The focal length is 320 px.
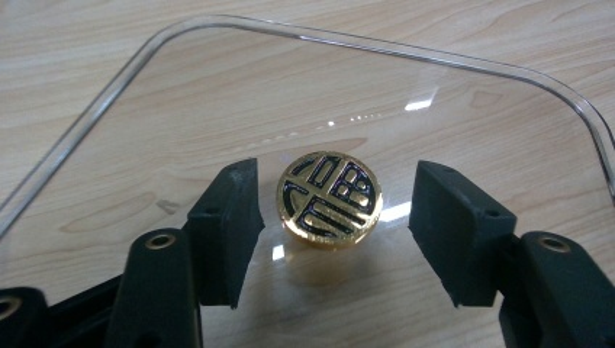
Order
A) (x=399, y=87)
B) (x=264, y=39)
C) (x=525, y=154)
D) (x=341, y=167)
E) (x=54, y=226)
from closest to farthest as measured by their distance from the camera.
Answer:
(x=341, y=167) < (x=54, y=226) < (x=525, y=154) < (x=399, y=87) < (x=264, y=39)

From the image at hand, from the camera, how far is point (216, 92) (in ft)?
0.549

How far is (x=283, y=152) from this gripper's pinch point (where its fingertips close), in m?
0.043

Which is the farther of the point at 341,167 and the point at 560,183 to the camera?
the point at 560,183

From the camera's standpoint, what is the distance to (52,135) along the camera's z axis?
0.150 m

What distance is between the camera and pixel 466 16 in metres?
0.213

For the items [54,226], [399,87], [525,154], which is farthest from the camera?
[399,87]

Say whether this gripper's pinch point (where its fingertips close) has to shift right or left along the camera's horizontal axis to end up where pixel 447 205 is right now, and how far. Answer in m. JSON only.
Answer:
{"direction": "right", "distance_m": 0.027}

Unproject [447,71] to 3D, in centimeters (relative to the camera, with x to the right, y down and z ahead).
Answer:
(8.1, -5.9, 18.1)

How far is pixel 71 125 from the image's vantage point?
15.3cm

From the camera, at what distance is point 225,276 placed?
73 millimetres

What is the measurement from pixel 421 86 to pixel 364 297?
0.119m

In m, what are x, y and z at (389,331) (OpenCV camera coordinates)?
(0.028, 0.054, 0.107)

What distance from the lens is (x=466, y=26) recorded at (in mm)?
206

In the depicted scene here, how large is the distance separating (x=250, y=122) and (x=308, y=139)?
3.1cm

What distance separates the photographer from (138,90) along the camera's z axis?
0.167 meters

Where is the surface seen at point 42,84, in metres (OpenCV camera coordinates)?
(-0.143, -0.048, 0.168)

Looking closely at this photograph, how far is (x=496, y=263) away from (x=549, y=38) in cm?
20.1

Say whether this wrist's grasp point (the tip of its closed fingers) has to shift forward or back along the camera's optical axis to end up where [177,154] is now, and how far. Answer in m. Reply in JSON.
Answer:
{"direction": "forward", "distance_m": 0.032}

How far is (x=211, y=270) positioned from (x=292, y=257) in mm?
51

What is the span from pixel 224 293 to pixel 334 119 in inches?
4.20

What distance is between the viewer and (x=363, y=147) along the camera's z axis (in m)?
0.150

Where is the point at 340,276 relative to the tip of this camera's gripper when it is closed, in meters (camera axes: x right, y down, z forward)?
(0.003, 0.030, 0.004)

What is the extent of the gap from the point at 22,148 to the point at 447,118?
20.6 cm

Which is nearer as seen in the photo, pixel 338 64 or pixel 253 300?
pixel 253 300

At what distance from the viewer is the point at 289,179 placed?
0.327 ft

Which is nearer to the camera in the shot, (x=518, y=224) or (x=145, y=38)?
(x=518, y=224)
